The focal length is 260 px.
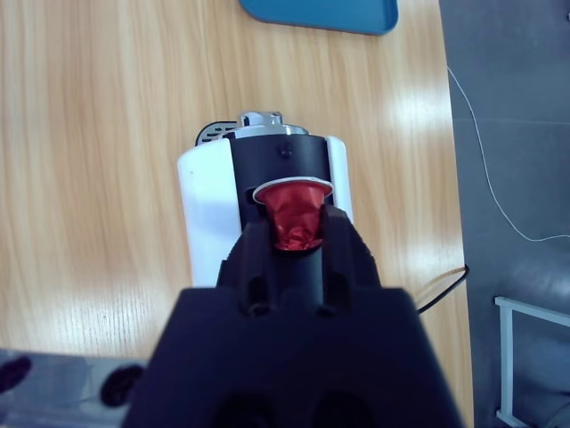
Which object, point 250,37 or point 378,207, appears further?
point 378,207

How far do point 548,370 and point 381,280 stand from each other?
2.160m

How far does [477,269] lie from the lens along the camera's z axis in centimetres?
146.7

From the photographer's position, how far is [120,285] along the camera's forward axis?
0.971 ft

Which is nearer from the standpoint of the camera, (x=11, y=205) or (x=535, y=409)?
(x=11, y=205)

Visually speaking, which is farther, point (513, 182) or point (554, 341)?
point (554, 341)

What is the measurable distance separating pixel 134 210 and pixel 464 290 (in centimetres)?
51.1

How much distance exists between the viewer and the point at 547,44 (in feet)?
5.353

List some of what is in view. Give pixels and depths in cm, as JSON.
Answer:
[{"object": "red pod", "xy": [294, 218], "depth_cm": 11.7}]

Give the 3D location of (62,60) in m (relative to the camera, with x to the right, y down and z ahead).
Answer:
(-0.247, -0.179, 0.274)

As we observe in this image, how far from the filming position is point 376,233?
0.397 m

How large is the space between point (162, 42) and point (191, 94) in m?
0.066

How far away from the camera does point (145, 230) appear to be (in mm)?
303

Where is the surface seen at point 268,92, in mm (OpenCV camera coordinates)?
(-31, -174, 343)

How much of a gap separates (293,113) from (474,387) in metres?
1.880

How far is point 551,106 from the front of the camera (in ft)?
5.374

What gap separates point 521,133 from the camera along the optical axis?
61.03 inches

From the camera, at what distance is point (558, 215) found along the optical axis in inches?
66.01
